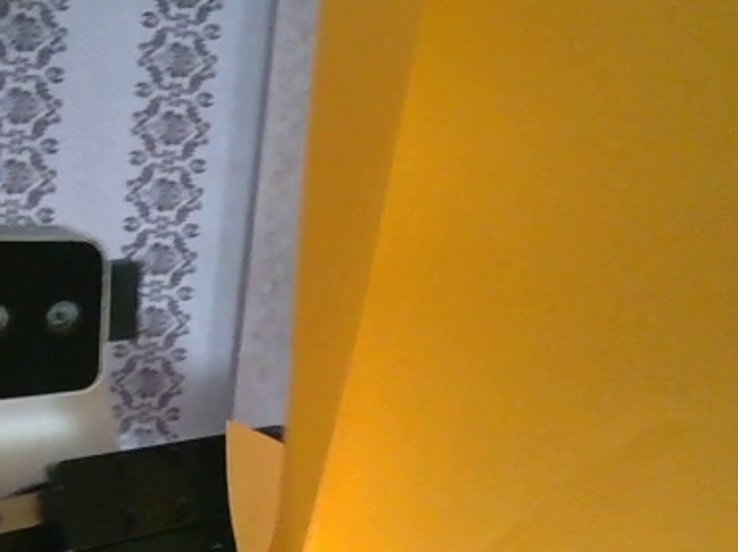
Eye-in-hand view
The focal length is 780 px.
- Point (84, 295) or point (236, 18): which one is farther away from the camera?
= point (236, 18)
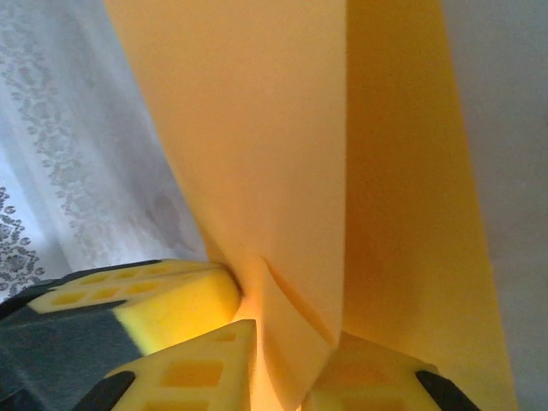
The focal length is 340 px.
- Point (211, 217) or point (327, 155): which one is farther away from the camera?
= point (211, 217)
